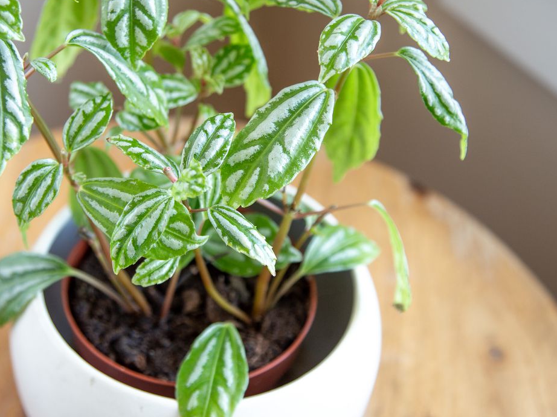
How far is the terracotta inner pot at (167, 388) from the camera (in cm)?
55.3
